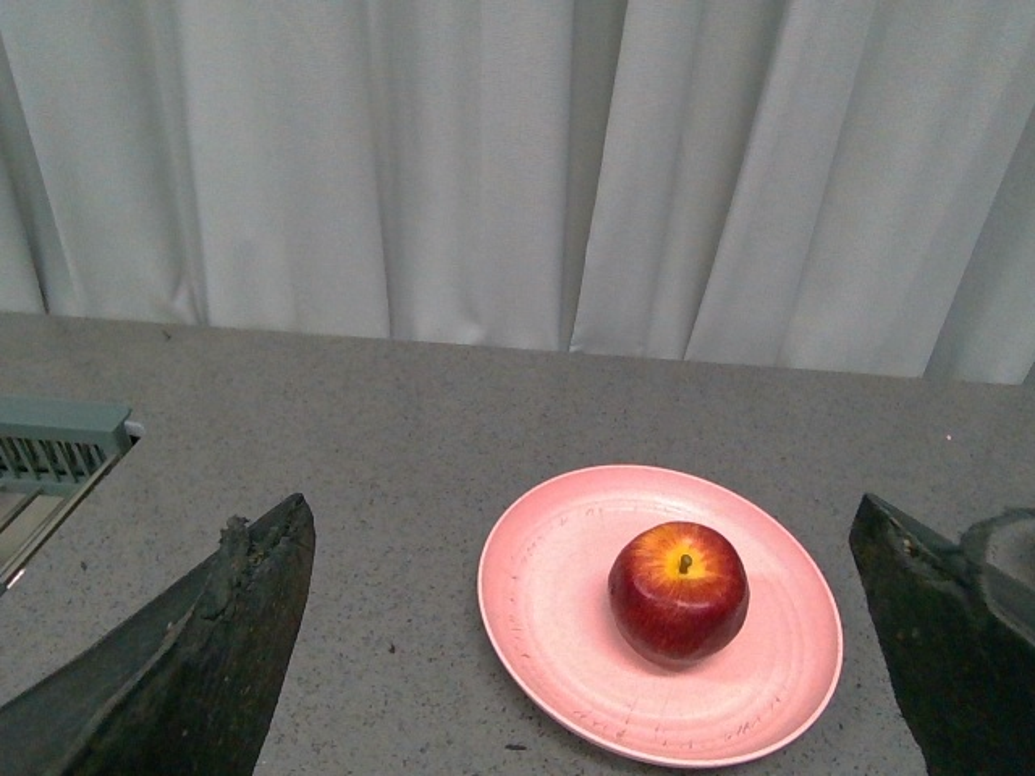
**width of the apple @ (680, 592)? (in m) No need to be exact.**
0.08 m

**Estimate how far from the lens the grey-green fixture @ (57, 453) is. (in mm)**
582 mm

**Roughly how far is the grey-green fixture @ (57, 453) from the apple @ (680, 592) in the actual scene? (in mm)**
560 mm

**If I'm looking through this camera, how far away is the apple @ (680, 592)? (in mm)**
354 mm

